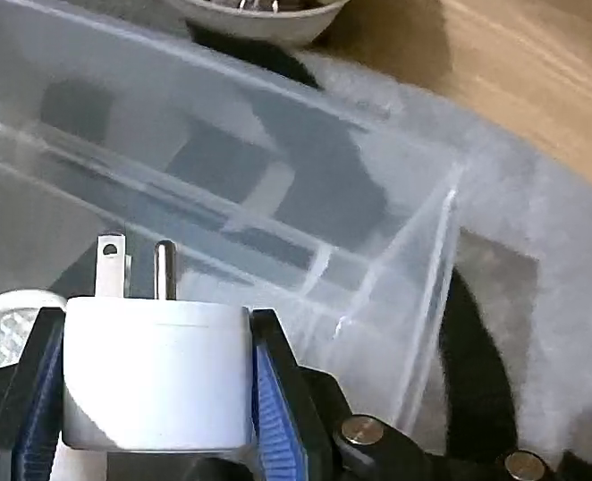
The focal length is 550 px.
Prompt: Estimate the distance between the camera and the surface at (x=100, y=162). Give it in mm. Roughly is fine.
Response: around 185 mm

Prompt: closer one? the surface at (x=193, y=63) / the surface at (x=348, y=274)
Response: the surface at (x=193, y=63)

Prompt: Relative to the surface at (x=208, y=462), how far back does the surface at (x=264, y=26) sit? Give it in mm. Roughly is fine.
Response: around 72 mm

Prompt: If I drew a straight line from the surface at (x=193, y=63) to the surface at (x=200, y=138), how long would it be? Give it in mm. Roughly is fine.
Response: around 28 mm

Prompt: As seen in the photo, which lies farther from the camera: the surface at (x=200, y=138) or the surface at (x=241, y=316)?
Response: the surface at (x=200, y=138)

